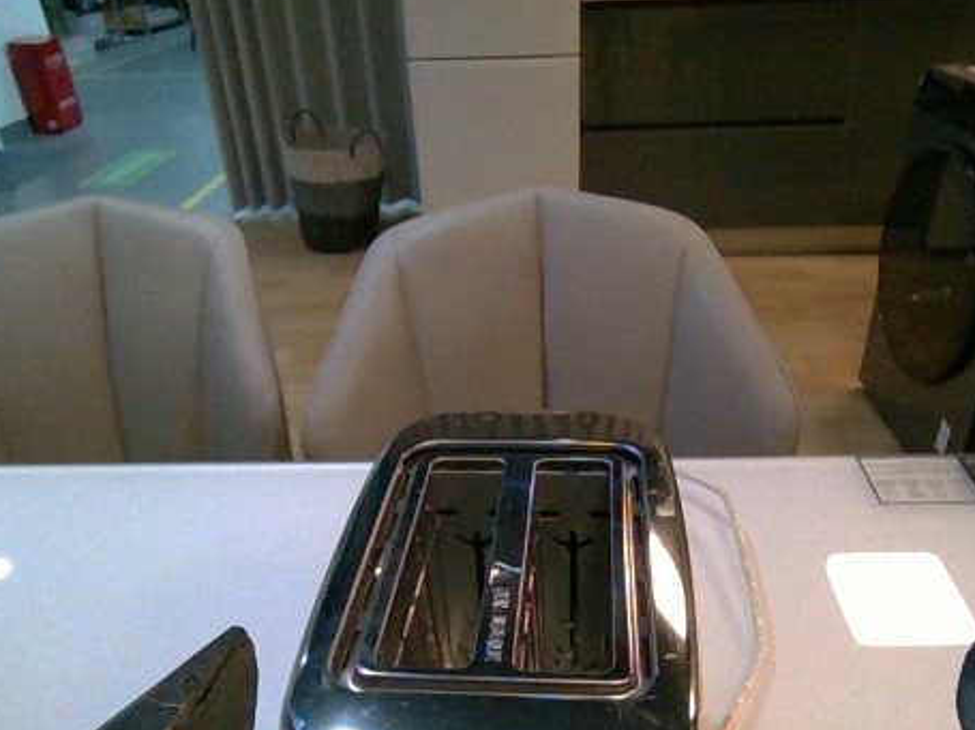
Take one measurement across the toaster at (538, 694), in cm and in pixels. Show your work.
Physical span ≈ 14.7 cm
Endpoints: (288, 694), (697, 694)
Apparent span = 697 − 288 = 409 px
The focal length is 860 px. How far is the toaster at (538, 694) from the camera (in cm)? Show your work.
Distance = focal length × physical span ÷ apparent span = 860 × 14.7 ÷ 409 = 30.9 cm
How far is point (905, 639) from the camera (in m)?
0.590
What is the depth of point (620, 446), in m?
0.439
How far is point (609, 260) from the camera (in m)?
0.912
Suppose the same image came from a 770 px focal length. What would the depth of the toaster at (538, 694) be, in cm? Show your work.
Distance = focal length × physical span ÷ apparent span = 770 × 14.7 ÷ 409 = 27.7 cm
